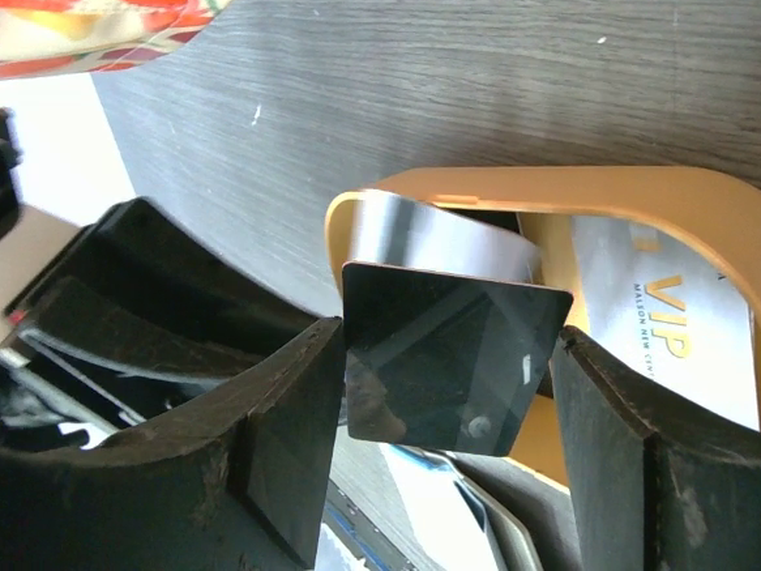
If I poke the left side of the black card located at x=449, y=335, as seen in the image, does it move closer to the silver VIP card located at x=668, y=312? yes
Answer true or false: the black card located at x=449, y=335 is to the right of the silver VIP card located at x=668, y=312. false
